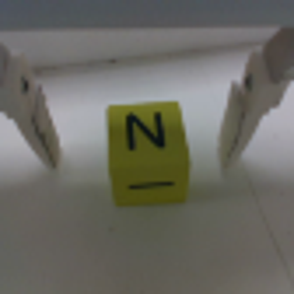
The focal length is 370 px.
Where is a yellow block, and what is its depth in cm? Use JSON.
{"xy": [148, 152], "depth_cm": 14.9}
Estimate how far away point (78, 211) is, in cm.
17.5
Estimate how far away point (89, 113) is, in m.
0.213
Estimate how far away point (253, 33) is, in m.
0.246
